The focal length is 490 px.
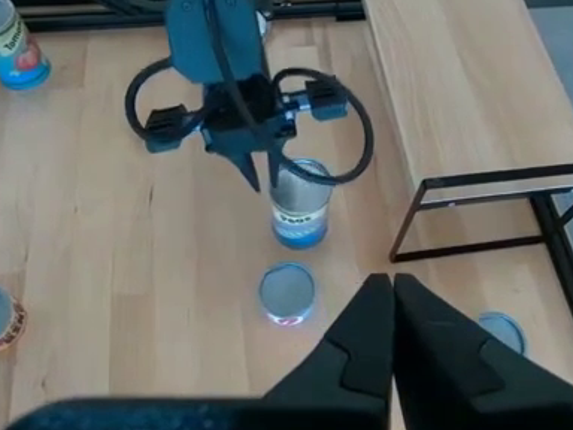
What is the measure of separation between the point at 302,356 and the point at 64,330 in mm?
258

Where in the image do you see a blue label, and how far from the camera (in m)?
(302, 203), 0.498 m

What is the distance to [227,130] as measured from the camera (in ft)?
1.293

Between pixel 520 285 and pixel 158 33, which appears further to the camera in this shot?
pixel 158 33

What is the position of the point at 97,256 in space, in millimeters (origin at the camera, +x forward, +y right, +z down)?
(582, -217, 48)

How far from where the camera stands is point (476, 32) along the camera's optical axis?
21.25 inches

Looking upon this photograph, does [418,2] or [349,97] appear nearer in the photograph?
[349,97]

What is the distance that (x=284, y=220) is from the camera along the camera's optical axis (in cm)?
52.4

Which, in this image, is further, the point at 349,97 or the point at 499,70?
the point at 499,70

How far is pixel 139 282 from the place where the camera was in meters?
0.567

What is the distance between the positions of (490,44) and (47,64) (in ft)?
1.931

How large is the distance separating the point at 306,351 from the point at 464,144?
27.8 cm

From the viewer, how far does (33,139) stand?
65.4cm

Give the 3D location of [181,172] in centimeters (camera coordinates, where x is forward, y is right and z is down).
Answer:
(63.2, -13.2, -5.4)

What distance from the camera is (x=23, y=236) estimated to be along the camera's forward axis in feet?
1.949

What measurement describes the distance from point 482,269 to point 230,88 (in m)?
0.393

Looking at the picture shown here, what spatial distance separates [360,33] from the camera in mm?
742

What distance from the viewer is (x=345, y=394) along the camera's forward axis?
0.056 m
